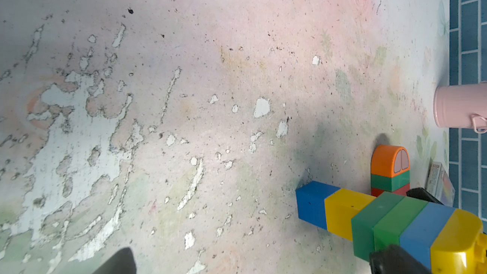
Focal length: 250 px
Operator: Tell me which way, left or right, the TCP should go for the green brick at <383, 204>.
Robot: right
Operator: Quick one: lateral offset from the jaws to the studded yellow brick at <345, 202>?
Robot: 8.4 centimeters to the right
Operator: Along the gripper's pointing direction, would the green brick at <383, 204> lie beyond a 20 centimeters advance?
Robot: nope
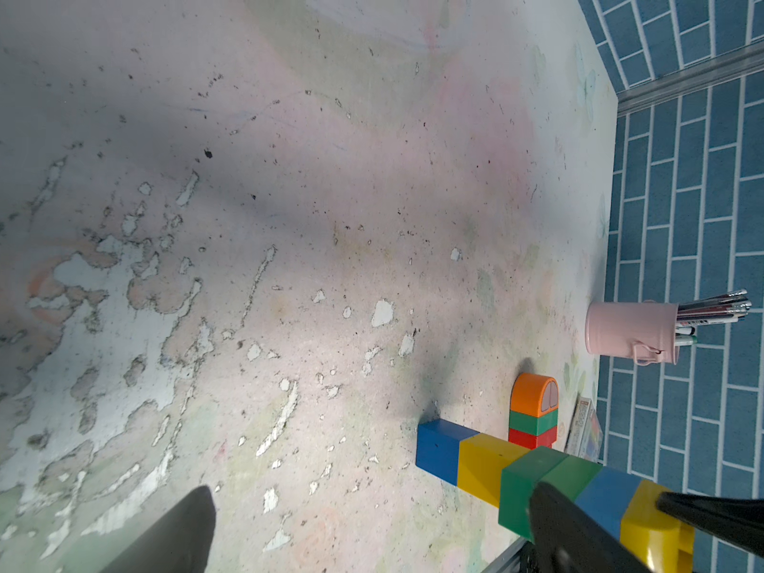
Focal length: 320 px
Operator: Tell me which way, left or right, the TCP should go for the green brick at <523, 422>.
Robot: right
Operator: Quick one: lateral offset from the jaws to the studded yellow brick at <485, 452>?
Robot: 7.9 centimeters to the right
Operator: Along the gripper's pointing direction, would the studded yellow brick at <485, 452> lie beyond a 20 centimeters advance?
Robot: nope
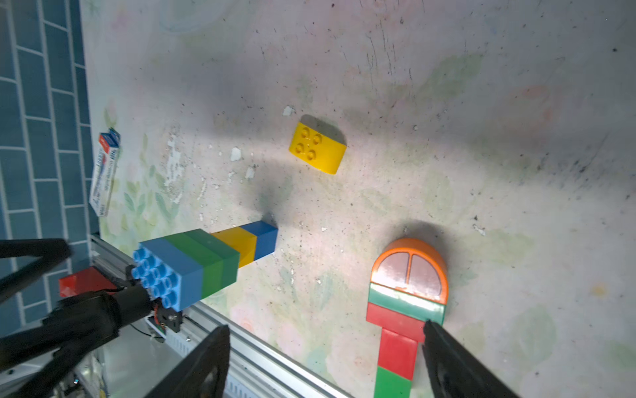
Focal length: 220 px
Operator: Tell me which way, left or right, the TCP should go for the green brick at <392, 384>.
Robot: right
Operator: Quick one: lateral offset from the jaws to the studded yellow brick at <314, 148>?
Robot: 0.8 centimeters to the left
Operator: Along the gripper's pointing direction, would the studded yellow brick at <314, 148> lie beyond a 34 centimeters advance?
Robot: nope
